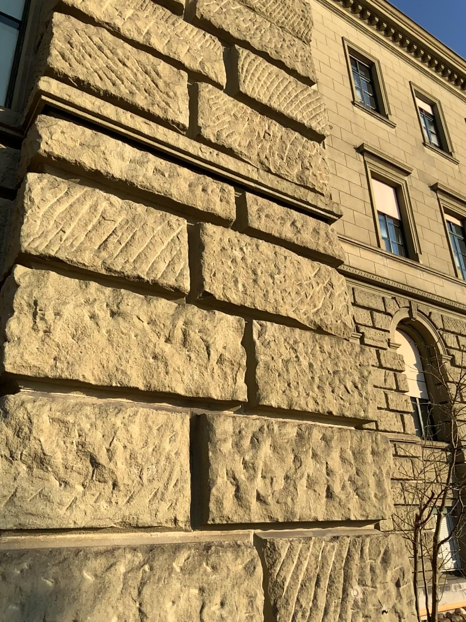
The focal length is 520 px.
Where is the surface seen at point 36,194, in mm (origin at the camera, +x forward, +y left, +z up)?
(2240, 848, 477)

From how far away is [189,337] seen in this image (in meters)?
2.35

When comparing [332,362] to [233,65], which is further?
[233,65]

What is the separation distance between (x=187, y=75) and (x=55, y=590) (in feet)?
8.80

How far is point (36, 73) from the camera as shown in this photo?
268cm

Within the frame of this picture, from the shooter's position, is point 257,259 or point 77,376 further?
point 257,259

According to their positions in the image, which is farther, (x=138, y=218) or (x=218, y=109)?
(x=218, y=109)

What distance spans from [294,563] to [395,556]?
0.63m

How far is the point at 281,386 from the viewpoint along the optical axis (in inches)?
99.4

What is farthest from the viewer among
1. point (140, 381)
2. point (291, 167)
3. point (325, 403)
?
point (291, 167)

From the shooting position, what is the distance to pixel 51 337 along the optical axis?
1.96 m

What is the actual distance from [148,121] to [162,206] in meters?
0.50

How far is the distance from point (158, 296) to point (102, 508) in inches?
36.5

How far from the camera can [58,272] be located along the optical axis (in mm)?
2189

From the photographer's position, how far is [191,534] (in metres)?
2.01

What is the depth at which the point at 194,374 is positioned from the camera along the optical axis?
90.3 inches

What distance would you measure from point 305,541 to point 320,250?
5.51 ft

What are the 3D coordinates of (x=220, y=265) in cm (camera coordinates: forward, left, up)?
(263, 6, 20)

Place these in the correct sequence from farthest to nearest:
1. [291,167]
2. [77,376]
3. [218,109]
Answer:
1. [291,167]
2. [218,109]
3. [77,376]

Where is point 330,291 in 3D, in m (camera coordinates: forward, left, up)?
(3.10, -0.59, 0.08)

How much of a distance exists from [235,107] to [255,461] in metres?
2.17

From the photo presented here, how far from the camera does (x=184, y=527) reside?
6.76 feet

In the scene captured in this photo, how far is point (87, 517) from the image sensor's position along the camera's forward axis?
1.82m
